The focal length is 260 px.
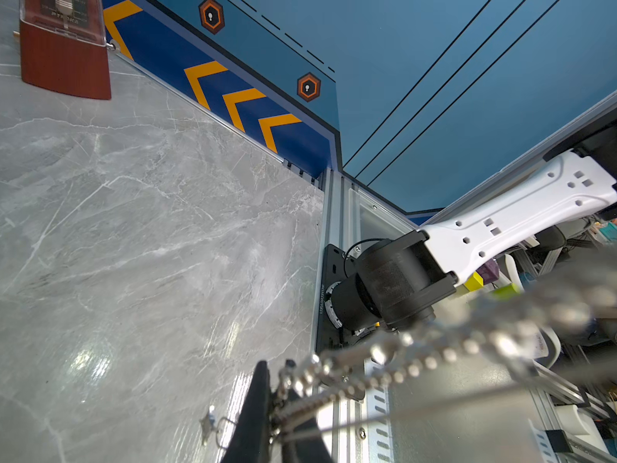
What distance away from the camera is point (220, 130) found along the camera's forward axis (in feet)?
1.43

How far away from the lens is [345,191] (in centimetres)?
56.8

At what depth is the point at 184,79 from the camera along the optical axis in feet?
1.57

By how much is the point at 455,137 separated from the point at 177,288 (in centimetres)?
53.3

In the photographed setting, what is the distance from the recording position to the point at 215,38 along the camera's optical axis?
16.92 inches

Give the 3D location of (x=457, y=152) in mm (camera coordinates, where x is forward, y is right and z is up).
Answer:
(538, 284, 143)

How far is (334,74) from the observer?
45.6 cm

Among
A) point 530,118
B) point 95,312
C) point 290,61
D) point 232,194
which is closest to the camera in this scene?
point 95,312

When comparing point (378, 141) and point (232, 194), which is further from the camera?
point (378, 141)

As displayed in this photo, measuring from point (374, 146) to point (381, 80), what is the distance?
0.12 m

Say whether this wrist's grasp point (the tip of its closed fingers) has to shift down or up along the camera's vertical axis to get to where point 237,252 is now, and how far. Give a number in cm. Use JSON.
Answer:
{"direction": "up", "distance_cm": 2.3}

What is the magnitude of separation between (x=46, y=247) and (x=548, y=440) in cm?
77.9

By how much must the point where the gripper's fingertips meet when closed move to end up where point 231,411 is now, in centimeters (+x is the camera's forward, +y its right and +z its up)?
(14.0, -6.0, -10.7)

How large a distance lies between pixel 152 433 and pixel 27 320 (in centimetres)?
13.1

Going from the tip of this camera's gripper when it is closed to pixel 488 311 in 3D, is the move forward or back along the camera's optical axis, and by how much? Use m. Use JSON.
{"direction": "back", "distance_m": 0.032}

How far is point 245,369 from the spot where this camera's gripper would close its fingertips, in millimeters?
194

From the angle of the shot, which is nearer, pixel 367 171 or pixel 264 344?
pixel 264 344

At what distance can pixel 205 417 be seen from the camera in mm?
218

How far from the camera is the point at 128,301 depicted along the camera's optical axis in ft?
0.75

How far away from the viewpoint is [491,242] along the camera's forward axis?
0.28 m

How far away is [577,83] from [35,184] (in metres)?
0.74

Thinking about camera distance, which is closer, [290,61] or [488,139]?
[290,61]

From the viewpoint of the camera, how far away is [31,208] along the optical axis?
0.21 metres

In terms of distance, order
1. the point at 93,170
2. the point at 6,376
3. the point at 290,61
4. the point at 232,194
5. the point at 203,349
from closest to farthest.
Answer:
the point at 6,376 → the point at 203,349 → the point at 93,170 → the point at 232,194 → the point at 290,61

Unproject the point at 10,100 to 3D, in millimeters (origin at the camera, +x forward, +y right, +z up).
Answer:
(251, -338, 140)

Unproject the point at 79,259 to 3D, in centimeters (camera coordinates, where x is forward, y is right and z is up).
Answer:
(21.9, -21.6, -2.5)

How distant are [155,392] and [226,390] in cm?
6.3
